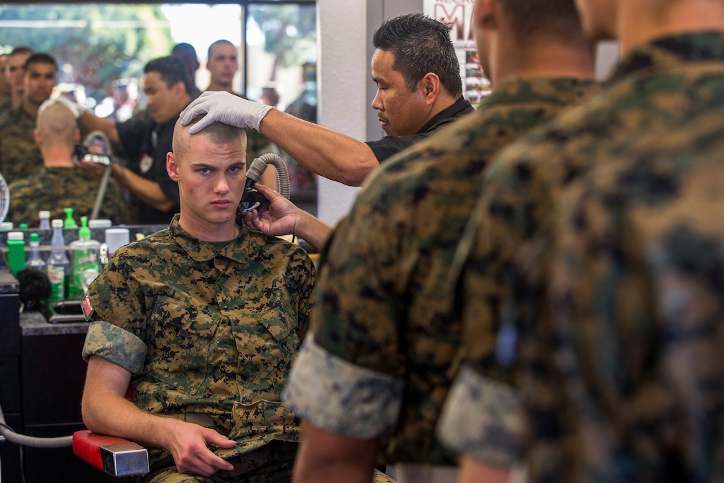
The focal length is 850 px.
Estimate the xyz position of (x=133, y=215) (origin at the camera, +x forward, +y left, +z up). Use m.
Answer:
(3.87, 1.04, 0.12)

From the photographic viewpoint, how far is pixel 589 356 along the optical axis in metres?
0.66

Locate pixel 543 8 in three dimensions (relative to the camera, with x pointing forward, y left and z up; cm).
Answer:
(103, -22, 28)

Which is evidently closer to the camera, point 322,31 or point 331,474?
point 331,474

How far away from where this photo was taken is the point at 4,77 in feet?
13.5

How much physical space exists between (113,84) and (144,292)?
89.0 inches

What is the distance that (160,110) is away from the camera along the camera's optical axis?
398 centimetres

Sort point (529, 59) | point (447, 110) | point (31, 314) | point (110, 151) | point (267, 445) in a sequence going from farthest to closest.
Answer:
point (110, 151) → point (31, 314) → point (447, 110) → point (267, 445) → point (529, 59)

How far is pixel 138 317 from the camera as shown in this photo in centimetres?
226

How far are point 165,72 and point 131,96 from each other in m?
0.24

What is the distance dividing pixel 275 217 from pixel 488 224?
1.74m

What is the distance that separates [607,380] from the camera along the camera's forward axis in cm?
66

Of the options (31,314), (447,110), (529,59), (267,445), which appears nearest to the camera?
(529,59)

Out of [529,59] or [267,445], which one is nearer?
[529,59]

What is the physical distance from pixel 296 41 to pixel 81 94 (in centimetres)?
114

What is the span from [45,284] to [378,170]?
2.61m

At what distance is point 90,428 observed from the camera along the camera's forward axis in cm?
223

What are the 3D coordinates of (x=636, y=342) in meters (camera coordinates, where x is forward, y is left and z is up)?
(0.64, -0.21, -0.08)

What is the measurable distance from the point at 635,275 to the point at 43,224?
3431mm

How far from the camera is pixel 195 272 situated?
2402mm

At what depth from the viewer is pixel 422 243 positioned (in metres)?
1.06

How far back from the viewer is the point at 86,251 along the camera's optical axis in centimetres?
359

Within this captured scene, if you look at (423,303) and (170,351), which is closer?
(423,303)
